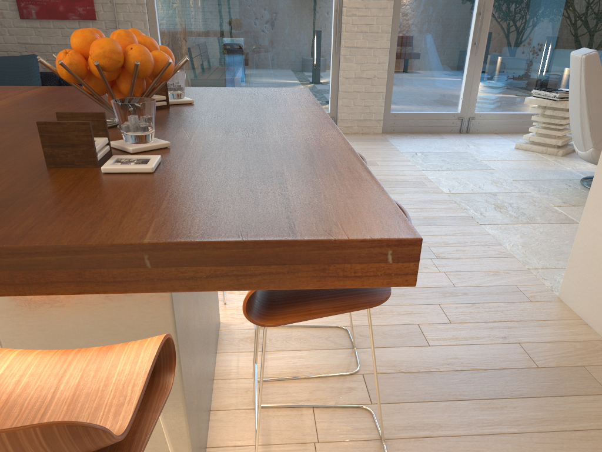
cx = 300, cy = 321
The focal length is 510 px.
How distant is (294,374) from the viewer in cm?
195

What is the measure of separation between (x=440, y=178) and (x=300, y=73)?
93.0 inches

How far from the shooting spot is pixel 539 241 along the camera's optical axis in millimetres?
3161

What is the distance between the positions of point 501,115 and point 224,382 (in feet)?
18.4

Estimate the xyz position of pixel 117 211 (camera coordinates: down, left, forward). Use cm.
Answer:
(-16, 27, 76)

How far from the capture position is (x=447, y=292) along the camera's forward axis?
2557mm

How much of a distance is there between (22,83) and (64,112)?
16.0 ft

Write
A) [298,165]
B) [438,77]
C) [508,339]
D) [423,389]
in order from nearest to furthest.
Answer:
[298,165], [423,389], [508,339], [438,77]

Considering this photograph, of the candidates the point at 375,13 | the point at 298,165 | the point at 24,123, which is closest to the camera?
the point at 298,165

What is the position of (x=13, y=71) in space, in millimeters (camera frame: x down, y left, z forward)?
(-2385, 2741, 4892)

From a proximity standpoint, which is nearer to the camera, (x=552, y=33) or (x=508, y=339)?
(x=508, y=339)

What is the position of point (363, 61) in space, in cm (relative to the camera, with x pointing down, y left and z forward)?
(-285, -69, 563)

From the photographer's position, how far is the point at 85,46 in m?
1.19

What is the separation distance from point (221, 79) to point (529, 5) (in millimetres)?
3456

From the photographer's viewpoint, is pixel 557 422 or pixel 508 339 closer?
pixel 557 422

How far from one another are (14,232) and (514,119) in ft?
21.6

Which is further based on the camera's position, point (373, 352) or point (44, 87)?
point (44, 87)

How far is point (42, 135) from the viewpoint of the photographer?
935mm

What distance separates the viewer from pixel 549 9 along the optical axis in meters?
5.60

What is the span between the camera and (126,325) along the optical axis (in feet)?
3.58

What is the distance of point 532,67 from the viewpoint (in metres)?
5.89

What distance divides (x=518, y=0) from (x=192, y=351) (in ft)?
19.9

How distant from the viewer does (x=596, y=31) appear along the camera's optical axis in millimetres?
5750
